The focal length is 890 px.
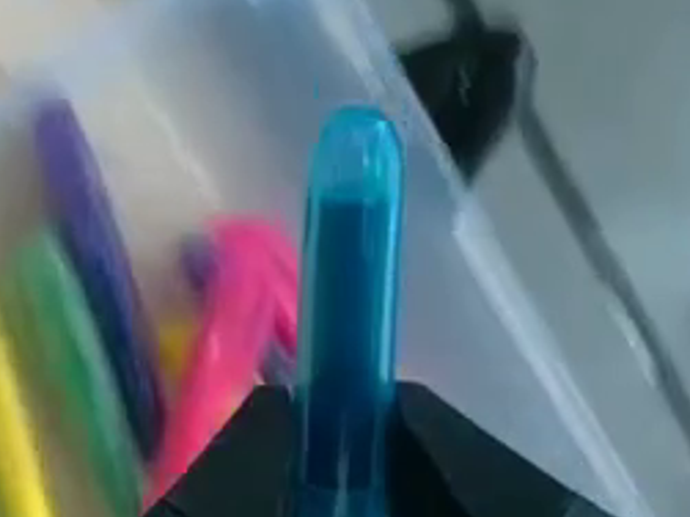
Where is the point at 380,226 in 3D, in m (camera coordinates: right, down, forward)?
(0.004, -0.003, 0.096)

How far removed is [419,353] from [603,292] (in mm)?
1651

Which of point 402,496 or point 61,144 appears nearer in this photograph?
point 402,496

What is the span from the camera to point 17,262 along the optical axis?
0.18m

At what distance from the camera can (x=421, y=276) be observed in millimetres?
197

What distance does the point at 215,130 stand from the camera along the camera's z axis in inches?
8.47

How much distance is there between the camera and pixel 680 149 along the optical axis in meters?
2.02

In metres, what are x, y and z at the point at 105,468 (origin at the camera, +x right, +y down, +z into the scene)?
(-0.051, 0.045, 0.188)

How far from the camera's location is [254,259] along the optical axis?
0.21 m

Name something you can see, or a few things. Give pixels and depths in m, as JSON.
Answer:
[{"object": "blue marker", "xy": [353, 342], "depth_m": 0.096}]

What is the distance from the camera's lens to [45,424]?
182mm

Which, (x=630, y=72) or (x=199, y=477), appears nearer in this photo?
(x=199, y=477)

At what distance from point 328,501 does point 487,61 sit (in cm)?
17.0

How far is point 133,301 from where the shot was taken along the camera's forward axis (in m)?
0.20

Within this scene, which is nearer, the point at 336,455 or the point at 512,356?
the point at 336,455

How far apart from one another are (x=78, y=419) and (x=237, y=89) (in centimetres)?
8.8

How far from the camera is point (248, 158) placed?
8.64 inches

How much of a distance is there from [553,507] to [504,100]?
6.70 inches
